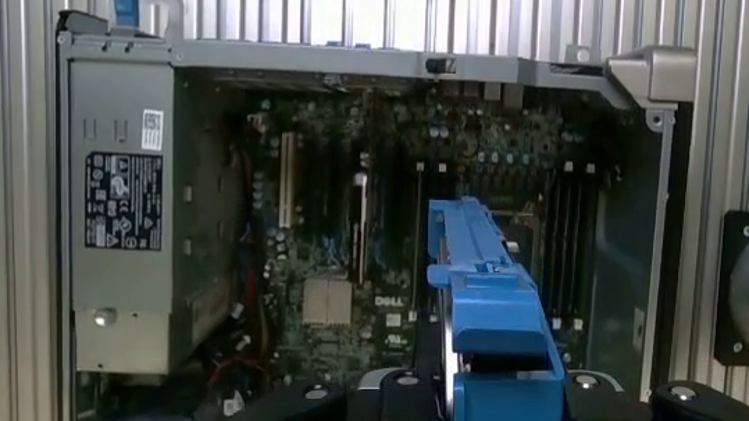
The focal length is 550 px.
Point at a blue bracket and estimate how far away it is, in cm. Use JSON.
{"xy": [509, 410], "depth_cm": 10.7}
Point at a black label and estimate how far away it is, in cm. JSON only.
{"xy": [122, 182], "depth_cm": 35.9}
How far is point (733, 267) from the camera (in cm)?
54.6
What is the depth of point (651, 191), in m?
0.39
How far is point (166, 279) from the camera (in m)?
0.37
